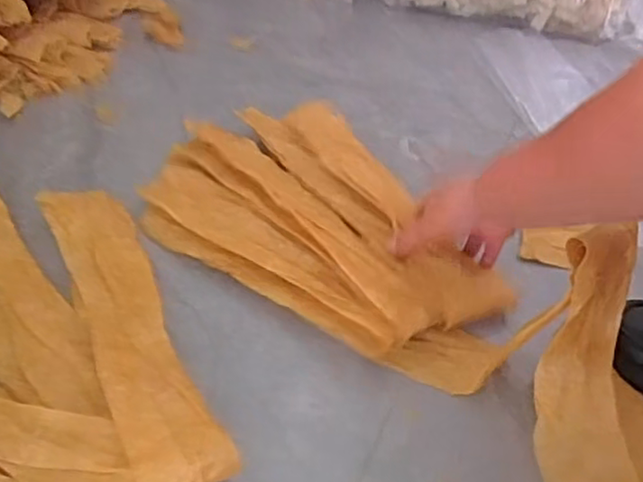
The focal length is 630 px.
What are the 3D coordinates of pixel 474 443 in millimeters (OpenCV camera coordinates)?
(131, 173, 545)

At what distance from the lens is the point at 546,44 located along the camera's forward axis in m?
0.941

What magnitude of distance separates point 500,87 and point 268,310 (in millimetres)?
490

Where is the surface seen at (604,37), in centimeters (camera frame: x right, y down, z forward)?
(43.8, -31.6, 98.5)

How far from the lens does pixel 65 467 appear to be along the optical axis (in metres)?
0.471

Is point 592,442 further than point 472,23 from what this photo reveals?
No

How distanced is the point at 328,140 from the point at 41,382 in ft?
1.274

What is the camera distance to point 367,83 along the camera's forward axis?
0.895 m

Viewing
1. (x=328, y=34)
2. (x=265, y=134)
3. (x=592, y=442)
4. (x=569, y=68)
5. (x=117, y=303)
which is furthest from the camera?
(x=328, y=34)

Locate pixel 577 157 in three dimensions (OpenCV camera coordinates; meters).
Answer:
(0.159, -0.052, 0.396)

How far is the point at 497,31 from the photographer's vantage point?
0.952 meters

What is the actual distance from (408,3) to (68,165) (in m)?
0.582

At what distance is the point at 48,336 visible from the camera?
571mm

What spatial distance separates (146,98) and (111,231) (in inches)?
9.64

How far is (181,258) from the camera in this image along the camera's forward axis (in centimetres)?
64.5

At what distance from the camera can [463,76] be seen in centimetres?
90.9

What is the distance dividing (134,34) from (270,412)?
62.4 centimetres

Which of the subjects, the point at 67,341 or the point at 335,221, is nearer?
the point at 67,341

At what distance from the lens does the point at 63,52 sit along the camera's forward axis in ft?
2.788

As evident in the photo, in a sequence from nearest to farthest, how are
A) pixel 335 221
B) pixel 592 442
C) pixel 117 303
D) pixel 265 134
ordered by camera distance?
pixel 592 442 → pixel 117 303 → pixel 335 221 → pixel 265 134

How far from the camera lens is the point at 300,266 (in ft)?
1.989

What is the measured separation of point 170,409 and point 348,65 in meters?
0.606

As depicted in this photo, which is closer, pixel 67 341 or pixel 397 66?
pixel 67 341
